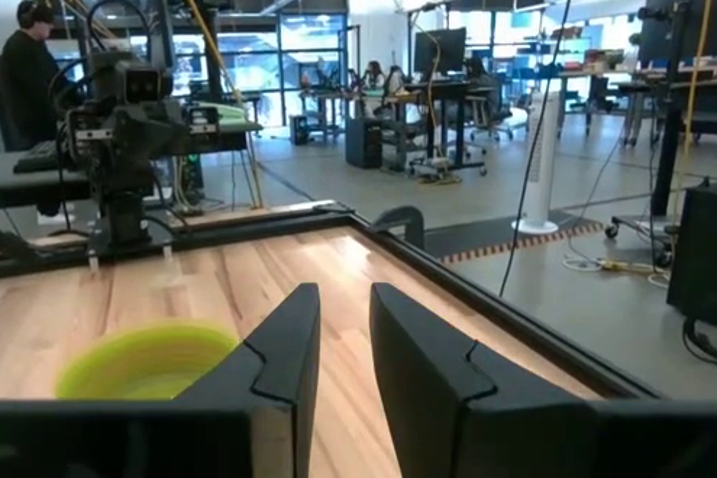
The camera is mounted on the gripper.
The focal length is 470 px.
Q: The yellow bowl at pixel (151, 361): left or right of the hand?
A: Left.
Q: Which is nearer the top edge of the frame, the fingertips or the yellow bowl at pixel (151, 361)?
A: The fingertips.
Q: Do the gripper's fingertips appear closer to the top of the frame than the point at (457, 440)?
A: Yes.
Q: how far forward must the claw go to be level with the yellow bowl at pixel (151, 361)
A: 7.8 in.
